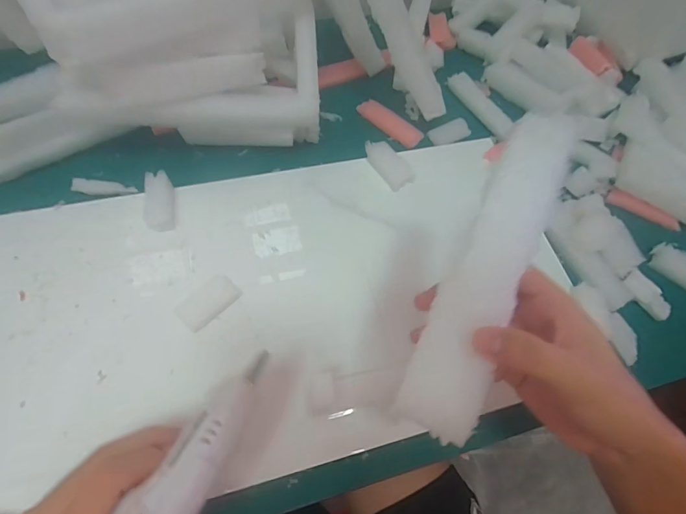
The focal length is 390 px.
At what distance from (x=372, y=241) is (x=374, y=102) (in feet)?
0.69

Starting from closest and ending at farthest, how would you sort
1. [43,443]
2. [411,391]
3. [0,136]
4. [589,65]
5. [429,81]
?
[411,391], [43,443], [0,136], [429,81], [589,65]

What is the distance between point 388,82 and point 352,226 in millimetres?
231

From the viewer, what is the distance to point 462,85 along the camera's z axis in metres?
0.53

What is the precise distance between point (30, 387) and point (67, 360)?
33 mm

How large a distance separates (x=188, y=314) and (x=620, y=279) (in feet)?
1.43

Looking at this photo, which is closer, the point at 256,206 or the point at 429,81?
the point at 256,206

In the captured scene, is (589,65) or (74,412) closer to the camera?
(74,412)

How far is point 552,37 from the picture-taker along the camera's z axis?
0.60m

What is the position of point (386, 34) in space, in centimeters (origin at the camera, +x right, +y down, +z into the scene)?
(4.7, -23.7, 41.9)

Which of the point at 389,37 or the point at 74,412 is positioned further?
the point at 389,37

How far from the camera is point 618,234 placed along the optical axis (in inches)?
16.43

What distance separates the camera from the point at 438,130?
50.3cm

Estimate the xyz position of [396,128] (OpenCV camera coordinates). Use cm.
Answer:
(6.8, -16.3, 49.7)

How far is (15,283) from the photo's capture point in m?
0.36

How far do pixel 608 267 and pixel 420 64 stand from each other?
0.31 metres

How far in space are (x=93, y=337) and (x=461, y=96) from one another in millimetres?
513

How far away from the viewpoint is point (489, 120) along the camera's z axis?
1.684 feet

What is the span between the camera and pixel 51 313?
35.5 centimetres

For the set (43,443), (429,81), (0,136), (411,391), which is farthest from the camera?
(429,81)

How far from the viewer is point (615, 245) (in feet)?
1.36

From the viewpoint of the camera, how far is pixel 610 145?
20.11 inches

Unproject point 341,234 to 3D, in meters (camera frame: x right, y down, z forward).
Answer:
(-0.002, -0.024, 0.417)
